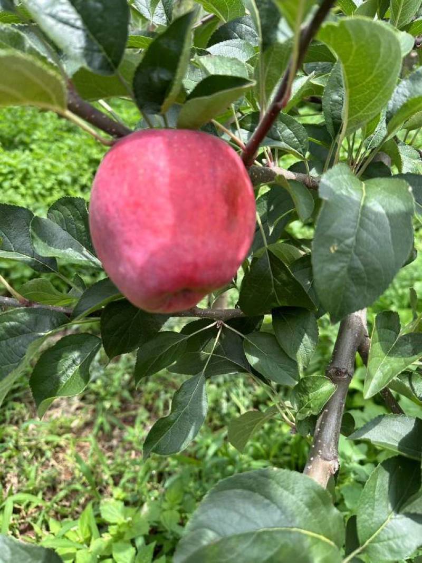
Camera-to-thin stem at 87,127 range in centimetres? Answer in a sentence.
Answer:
The scene depth at the thin stem at 87,127 is 39.4 centimeters.
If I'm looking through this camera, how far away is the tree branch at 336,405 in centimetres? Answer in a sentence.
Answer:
Relative to the camera, the tree branch at 336,405 sits at a depth of 52.0 centimeters.
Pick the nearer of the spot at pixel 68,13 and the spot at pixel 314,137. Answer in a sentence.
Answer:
Of the spot at pixel 68,13 and the spot at pixel 314,137, nearest the camera position is the spot at pixel 68,13.
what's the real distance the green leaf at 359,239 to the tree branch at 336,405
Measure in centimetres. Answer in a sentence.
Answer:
In the real scene, the green leaf at 359,239 and the tree branch at 336,405 are separated by 16.6 centimeters, point to point.
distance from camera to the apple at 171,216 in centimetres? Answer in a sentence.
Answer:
The z-distance from the camera to the apple at 171,216 is 36.3 centimeters.
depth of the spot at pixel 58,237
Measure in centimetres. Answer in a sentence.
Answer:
The depth of the spot at pixel 58,237 is 53.9 centimeters.
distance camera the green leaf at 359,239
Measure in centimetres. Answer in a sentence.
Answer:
In this image, the depth of the green leaf at 359,239 is roughly 38.7 centimeters.
